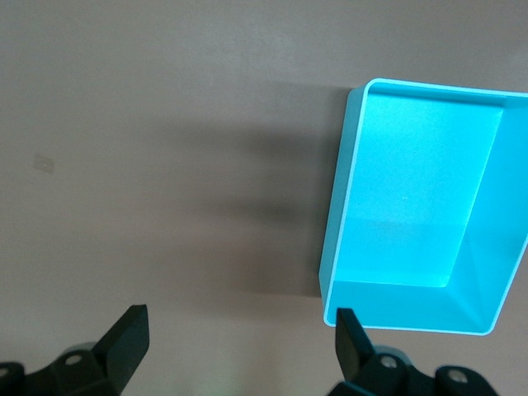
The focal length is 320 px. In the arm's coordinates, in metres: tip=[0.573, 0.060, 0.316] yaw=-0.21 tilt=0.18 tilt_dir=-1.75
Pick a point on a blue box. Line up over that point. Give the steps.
Blue box: at (426, 239)
Spot straight below the gripper: (254, 175)
Gap right in the picture ≈ 0.272 m
Gap up in the picture ≈ -0.111 m
Picture right, in the arm's axes = (cos(yaw), sin(yaw)) = (cos(-0.21), sin(-0.21)) = (0.978, -0.208)
Picture up, in the arm's axes = (-sin(yaw), cos(yaw)) = (0.208, 0.978)
Move = gap right × picture right + gap up × picture up = 0.272 × (0.978, -0.208) + (-0.111) × (0.208, 0.978) = (0.243, -0.165) m
Target = tip + move = (0.573, 0.060) + (0.243, -0.165) = (0.816, -0.105) m
Length of the move = √(0.243² + (-0.165)²) = 0.294 m
Lined up to begin with (within 0.02 m)? 0.294 ≥ 0.02, so no
